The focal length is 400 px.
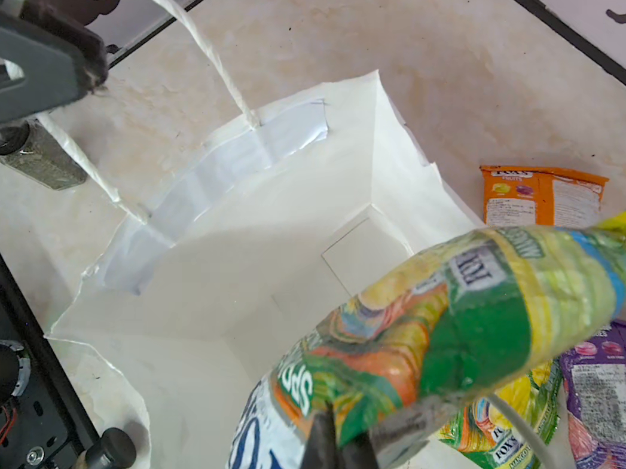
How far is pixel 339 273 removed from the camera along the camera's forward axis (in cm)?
42.1

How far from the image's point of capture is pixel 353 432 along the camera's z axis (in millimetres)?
80

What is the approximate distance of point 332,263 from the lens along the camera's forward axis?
16.67 inches

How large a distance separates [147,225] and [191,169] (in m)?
0.04

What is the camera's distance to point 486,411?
0.37 metres

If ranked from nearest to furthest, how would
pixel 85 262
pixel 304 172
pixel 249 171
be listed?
pixel 249 171 < pixel 304 172 < pixel 85 262

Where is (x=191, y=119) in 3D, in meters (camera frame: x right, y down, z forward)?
(-0.158, -0.143, 0.528)

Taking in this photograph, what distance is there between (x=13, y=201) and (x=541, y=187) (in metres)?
0.63

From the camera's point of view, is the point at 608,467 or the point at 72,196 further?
the point at 72,196

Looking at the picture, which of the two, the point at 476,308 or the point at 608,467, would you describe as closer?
the point at 476,308

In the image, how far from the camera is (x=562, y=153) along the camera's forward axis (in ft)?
1.50

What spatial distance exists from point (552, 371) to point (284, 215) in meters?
0.29

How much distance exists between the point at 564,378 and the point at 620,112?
31.1 cm

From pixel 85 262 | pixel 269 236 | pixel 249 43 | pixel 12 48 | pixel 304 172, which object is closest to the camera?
pixel 12 48

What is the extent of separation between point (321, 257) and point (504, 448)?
0.772ft

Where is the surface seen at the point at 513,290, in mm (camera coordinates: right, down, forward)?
(45, 12, 88)

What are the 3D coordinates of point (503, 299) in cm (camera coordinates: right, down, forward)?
(4.2, 1.3, 8.8)

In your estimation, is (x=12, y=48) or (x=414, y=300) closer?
(x=414, y=300)

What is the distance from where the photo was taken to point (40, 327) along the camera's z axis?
0.48m

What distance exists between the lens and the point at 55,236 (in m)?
0.51

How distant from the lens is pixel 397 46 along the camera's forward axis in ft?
1.70

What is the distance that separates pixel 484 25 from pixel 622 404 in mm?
437

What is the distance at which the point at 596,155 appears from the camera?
452 mm
